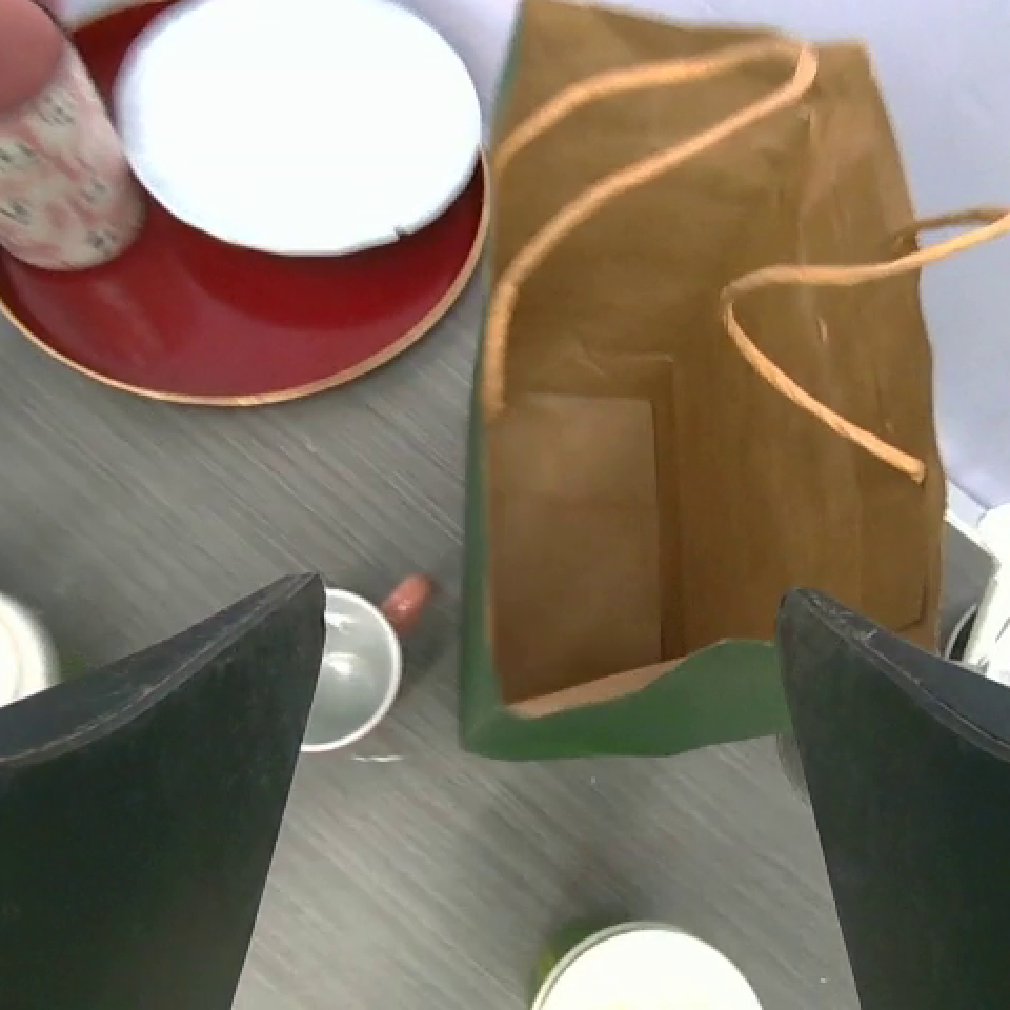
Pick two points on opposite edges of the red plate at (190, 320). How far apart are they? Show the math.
Actual size: about 25.4 cm
Edges: (9, 319), (470, 272)
Apparent size = sqrt((470 - 9)^2 + (319 - 272)^2) = 463 px
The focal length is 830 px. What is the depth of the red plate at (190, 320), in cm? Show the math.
Distance from the camera = focal length * actual size / apparent size = 830 * 25.4 / 463 = 45.5 cm
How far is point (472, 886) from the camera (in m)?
0.410
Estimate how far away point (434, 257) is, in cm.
51.2
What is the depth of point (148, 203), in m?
0.500
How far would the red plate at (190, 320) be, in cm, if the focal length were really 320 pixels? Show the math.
Distance from the camera = focal length * actual size / apparent size = 320 * 25.4 / 463 = 17.6 cm
